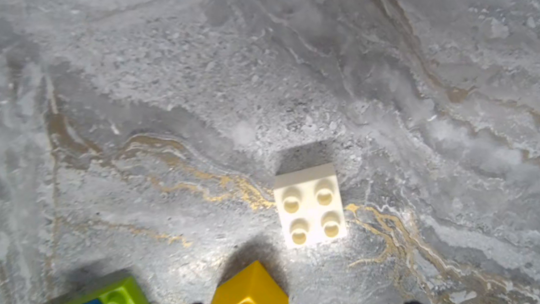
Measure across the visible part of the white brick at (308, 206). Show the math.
Physical size: about 3.2 cm
Opposite edges: (278, 214), (341, 199)
Apparent size = sqrt((341 - 278)^2 + (214 - 199)^2) = 65 px
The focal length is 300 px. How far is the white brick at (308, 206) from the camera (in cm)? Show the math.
Distance from the camera = focal length * physical size / apparent size = 300 * 3.2 / 65 = 14.8 cm
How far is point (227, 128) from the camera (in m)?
0.157
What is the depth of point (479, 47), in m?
0.150
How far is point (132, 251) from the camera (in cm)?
17.4
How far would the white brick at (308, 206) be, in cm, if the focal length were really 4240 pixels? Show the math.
Distance from the camera = focal length * physical size / apparent size = 4240 * 3.2 / 65 = 208.7 cm
